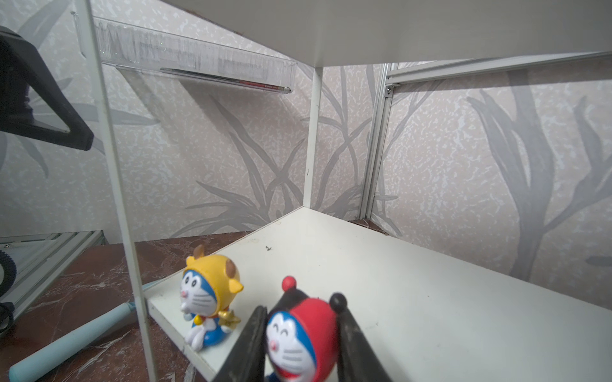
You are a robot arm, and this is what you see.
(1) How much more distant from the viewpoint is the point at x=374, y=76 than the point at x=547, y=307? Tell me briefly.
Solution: Estimated 46.9 centimeters.
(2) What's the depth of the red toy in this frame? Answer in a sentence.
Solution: It's about 7.2 centimeters away.
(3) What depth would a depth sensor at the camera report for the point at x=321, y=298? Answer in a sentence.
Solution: It's 14.9 centimeters away.
